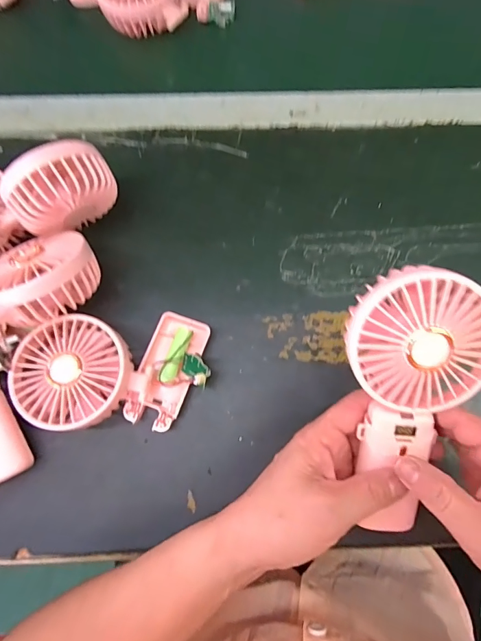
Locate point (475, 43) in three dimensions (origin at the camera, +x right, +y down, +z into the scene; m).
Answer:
(0.305, -0.359, 0.474)

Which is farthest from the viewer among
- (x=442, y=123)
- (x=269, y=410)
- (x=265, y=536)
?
(x=442, y=123)

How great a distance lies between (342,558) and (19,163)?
1.570ft

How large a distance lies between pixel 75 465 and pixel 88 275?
0.157 meters

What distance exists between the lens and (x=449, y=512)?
0.217 meters

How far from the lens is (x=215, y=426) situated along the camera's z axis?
0.339 m

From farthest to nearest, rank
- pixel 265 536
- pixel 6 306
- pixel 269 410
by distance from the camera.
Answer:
pixel 269 410 → pixel 6 306 → pixel 265 536

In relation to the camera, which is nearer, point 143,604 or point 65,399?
point 143,604

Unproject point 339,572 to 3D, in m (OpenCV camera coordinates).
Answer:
(0.100, 0.252, 0.394)

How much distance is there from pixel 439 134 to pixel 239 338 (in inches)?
11.69

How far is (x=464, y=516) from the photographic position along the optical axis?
0.701ft

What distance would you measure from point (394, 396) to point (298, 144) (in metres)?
0.280

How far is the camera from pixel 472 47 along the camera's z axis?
0.477 metres

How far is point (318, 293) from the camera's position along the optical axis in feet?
1.191

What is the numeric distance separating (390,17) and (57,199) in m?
0.474

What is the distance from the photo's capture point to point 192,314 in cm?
36.3

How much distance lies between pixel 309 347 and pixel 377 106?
26.7 cm

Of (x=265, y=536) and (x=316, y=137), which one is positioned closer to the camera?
(x=265, y=536)

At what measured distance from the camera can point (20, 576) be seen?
460 mm

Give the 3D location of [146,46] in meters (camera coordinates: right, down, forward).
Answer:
(-0.109, -0.322, 0.458)

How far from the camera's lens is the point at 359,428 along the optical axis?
0.861 ft

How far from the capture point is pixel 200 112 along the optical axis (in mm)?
404
